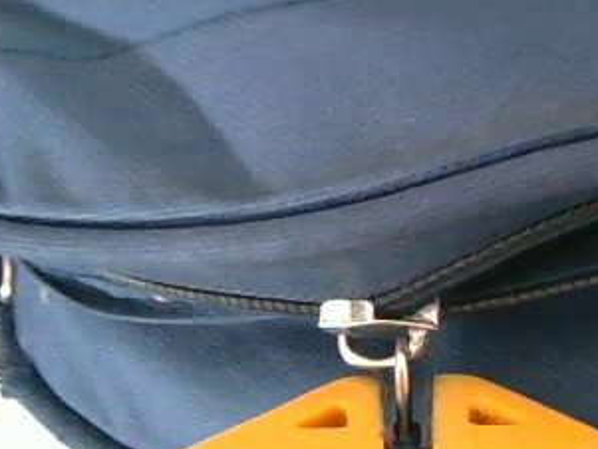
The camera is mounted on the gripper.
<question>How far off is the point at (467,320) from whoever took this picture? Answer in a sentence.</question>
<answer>From the lens, the point at (467,320) is about 0.102 meters away.</answer>
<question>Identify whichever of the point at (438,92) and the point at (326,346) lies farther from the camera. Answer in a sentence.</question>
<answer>Between the point at (438,92) and the point at (326,346), the one lying at greater depth is the point at (326,346).</answer>
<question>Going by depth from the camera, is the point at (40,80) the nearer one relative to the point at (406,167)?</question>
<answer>no</answer>
